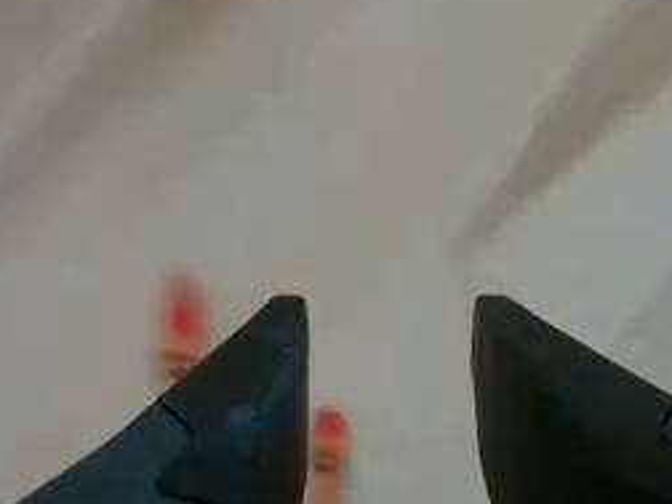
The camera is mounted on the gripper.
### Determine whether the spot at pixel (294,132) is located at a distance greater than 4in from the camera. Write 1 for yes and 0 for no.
1

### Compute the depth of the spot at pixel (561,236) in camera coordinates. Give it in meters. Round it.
Depth: 0.25m.

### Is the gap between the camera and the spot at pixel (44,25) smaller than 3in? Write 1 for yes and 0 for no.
0

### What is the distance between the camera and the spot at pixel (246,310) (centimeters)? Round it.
The camera is 21cm from the spot at pixel (246,310).

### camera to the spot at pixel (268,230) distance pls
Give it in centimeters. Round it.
21cm from the camera.

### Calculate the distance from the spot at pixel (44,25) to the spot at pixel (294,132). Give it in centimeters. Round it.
Somewhere around 6cm.

